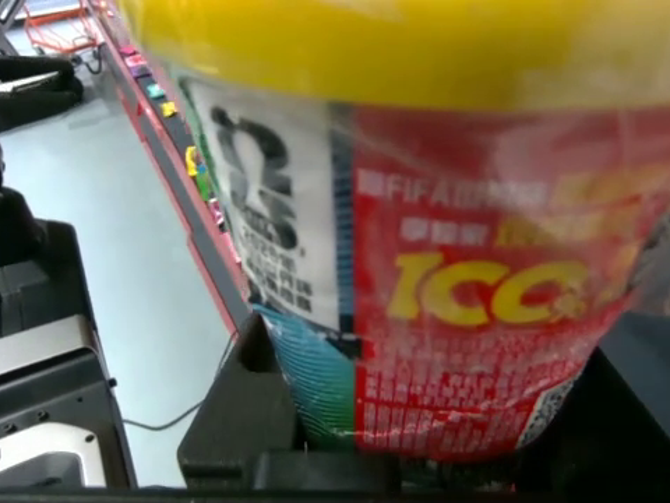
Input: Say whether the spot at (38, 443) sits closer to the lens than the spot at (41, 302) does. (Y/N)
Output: Y
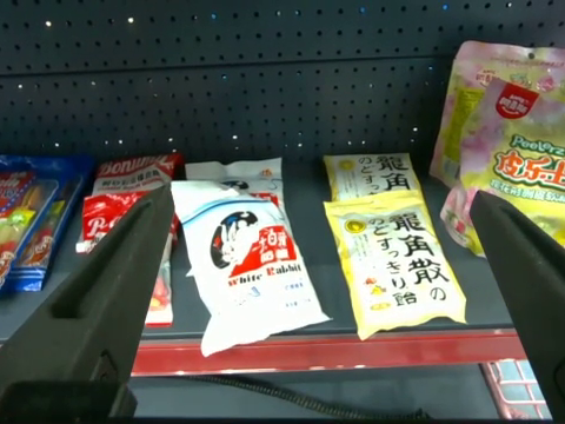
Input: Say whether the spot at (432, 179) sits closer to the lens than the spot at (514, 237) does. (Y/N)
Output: N
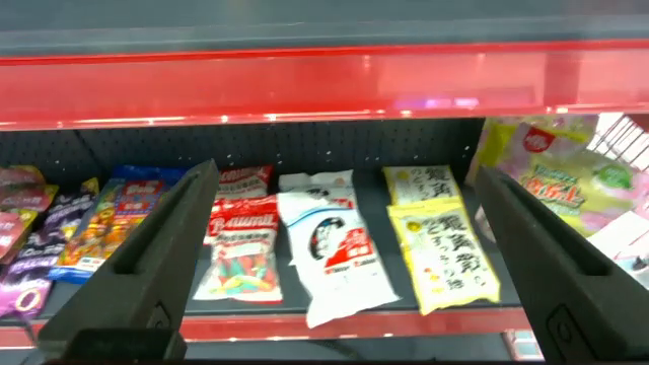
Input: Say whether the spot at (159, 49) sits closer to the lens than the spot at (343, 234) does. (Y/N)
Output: Y
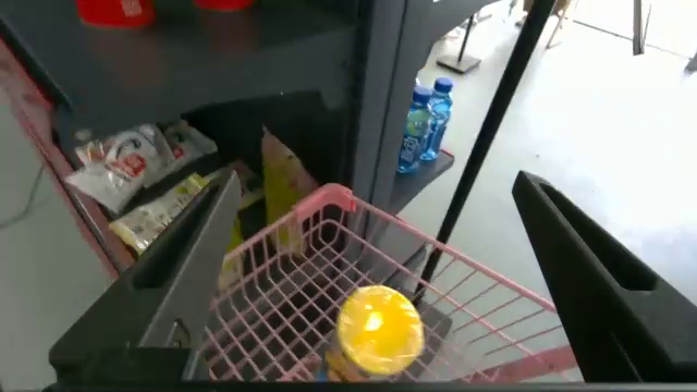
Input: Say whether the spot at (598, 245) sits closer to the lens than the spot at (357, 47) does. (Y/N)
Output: Y
